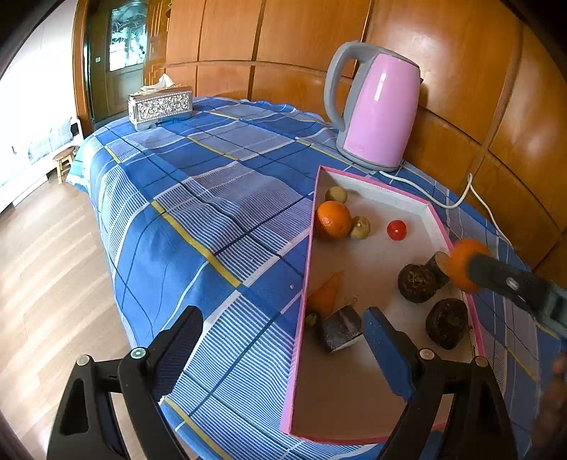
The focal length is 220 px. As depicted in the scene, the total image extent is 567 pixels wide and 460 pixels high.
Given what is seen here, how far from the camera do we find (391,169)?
0.38 m

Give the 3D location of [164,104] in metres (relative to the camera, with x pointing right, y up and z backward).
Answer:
(-0.295, 0.358, -0.406)

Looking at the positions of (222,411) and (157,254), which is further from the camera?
(157,254)

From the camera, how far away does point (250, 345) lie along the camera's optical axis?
0.15 metres

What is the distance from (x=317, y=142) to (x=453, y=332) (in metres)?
0.42

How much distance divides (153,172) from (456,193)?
673 mm

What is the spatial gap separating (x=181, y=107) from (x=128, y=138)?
0.540 ft

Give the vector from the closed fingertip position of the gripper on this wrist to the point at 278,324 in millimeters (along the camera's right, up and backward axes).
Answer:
(-2, -24, -27)

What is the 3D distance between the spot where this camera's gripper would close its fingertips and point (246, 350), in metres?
0.06

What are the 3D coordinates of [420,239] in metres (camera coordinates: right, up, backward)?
(0.190, 0.010, -0.254)

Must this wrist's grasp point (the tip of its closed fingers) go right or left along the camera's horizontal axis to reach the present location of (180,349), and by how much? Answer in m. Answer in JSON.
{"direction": "left", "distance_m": 0.043}

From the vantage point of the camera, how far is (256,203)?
24.8cm

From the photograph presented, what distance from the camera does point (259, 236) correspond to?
0.21 meters

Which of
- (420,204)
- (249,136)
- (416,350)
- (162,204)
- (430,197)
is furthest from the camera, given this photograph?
(249,136)

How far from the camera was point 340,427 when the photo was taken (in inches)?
4.17

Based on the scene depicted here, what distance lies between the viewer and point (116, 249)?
0.23 meters

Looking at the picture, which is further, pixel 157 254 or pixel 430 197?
pixel 430 197

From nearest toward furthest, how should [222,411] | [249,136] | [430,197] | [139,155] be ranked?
[222,411] < [139,155] < [430,197] < [249,136]

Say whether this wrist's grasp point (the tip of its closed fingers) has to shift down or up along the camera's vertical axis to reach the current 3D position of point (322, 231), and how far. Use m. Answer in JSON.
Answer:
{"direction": "up", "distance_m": 0.049}

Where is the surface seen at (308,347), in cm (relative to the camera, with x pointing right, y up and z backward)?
(1.9, -7.4, -14.6)

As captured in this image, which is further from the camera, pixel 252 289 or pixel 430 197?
pixel 430 197

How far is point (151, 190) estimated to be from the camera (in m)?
0.25

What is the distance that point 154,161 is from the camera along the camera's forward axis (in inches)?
11.73

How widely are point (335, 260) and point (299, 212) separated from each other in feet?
0.26

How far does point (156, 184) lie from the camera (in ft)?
0.83

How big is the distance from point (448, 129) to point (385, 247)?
427 mm

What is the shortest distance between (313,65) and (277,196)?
0.52 metres
